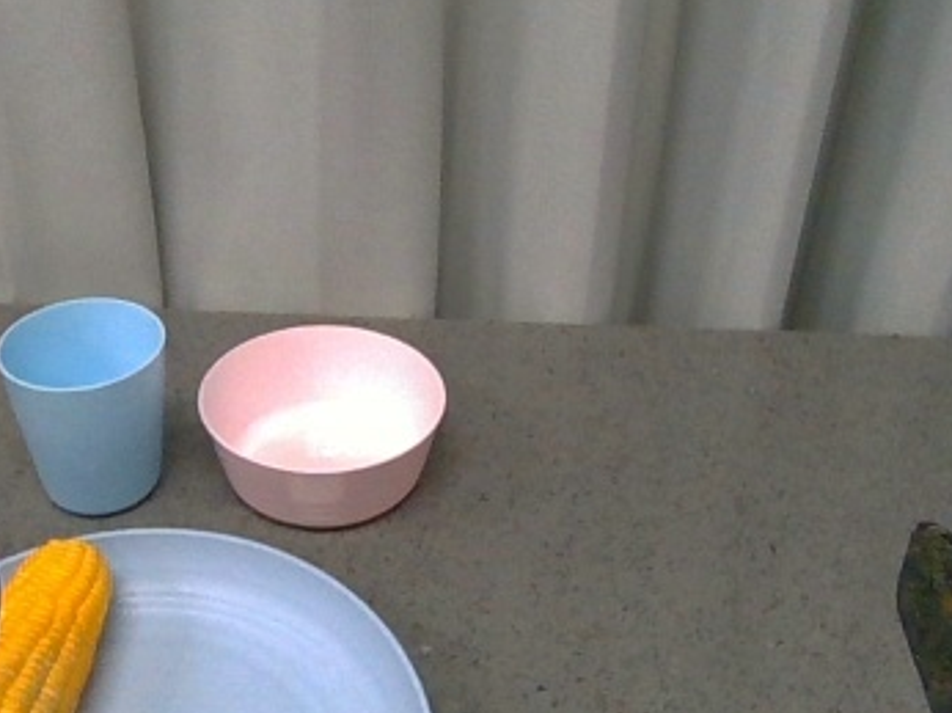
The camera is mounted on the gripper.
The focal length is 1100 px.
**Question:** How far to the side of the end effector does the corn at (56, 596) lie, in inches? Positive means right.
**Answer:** -4.6

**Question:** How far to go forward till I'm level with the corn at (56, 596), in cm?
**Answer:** 23.0

